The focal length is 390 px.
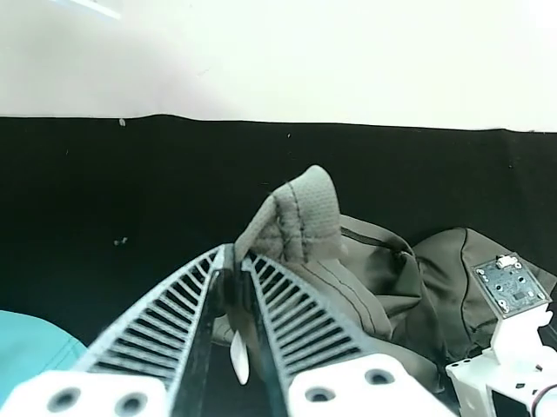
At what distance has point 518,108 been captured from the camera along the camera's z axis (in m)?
0.460

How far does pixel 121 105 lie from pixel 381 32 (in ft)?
0.913

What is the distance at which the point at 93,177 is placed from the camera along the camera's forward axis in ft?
1.235

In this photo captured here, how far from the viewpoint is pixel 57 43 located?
0.368 m

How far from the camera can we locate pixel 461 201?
434 millimetres

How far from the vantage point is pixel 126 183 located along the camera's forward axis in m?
0.380

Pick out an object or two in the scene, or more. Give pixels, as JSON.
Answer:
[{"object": "teal cloth", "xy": [34, 347]}, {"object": "shirt", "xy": [296, 218]}]

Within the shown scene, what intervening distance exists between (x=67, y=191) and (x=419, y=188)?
0.356 metres

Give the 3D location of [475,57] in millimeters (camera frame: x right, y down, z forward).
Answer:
(219, -167, 437)

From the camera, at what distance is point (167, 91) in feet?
1.301

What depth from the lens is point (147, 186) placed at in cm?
38.3

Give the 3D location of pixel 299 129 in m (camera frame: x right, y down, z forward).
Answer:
(0.023, -0.084, 0.412)

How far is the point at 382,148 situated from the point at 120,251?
11.29 inches

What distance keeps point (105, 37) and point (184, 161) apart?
0.443 feet

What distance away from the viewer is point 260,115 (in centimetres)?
41.6
